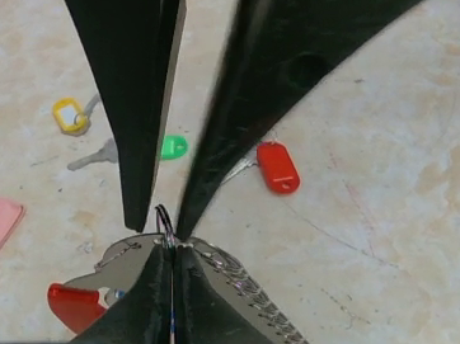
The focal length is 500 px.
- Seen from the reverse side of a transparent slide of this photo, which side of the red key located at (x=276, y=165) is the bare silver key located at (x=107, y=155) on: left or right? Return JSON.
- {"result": "right"}
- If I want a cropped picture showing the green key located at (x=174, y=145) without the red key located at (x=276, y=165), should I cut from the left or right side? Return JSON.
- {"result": "right"}
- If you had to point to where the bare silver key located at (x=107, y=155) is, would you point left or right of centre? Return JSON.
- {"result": "left"}
